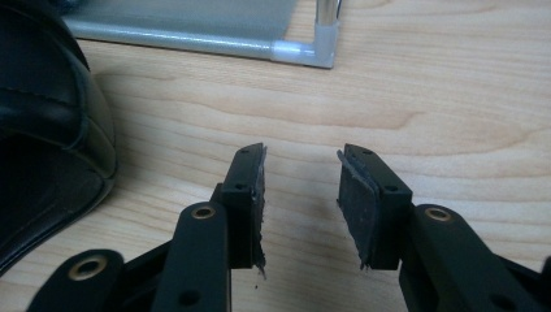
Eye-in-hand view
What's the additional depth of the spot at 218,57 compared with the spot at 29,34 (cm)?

Close to 6.9 cm.

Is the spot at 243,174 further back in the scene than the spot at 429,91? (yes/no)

no

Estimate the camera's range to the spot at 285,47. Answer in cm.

15.8 cm from the camera.

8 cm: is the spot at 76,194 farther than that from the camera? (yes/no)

yes

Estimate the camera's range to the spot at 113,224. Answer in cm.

Looks like 12.5 cm.

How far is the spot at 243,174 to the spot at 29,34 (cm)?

They're about 9.8 cm apart.

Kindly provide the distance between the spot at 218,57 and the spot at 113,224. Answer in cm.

Around 10.9 cm, point to point.

